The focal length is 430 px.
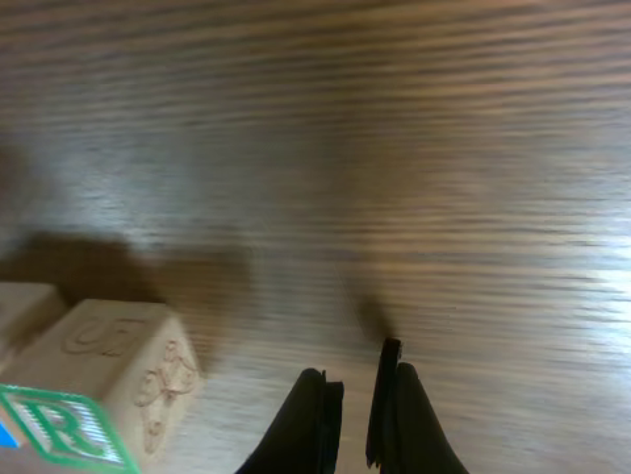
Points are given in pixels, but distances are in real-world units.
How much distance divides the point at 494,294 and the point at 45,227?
11.1 centimetres

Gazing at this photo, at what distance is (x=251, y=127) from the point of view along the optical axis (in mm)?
82

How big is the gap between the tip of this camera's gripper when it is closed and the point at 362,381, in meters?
0.019

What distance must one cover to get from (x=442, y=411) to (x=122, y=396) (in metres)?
0.077

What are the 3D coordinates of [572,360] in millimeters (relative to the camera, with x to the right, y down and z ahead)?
(56, 27, 91)

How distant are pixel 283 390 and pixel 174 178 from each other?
0.066 metres

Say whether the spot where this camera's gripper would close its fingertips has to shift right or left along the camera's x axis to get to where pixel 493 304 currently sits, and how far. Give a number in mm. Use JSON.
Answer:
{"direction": "right", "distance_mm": 35}

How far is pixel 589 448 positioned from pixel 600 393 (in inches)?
0.79

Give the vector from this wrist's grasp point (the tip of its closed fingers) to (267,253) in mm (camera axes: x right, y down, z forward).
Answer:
(-14, -31, 2)

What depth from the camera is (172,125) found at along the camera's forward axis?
0.087m

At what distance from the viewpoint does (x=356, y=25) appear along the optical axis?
2.70 inches

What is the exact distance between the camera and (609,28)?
6.0cm

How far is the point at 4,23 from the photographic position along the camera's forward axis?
8.5cm

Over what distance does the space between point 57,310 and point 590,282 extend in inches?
5.21

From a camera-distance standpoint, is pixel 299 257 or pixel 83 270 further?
pixel 83 270

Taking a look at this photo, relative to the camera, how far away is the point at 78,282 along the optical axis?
119 mm

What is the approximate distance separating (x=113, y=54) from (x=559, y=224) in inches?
3.53

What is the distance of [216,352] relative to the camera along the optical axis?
120 mm

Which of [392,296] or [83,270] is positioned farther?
[83,270]

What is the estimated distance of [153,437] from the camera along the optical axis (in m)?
0.105

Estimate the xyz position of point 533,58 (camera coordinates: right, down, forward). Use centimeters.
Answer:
(3.4, -2.8, 6.4)

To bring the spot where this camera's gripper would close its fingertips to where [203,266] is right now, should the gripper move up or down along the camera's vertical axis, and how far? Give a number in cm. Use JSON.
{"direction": "up", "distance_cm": 2.7}

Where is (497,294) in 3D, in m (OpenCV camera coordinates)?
(0.038, 0.012, 0.087)

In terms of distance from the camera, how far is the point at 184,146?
0.290ft

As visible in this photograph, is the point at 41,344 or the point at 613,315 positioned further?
the point at 41,344
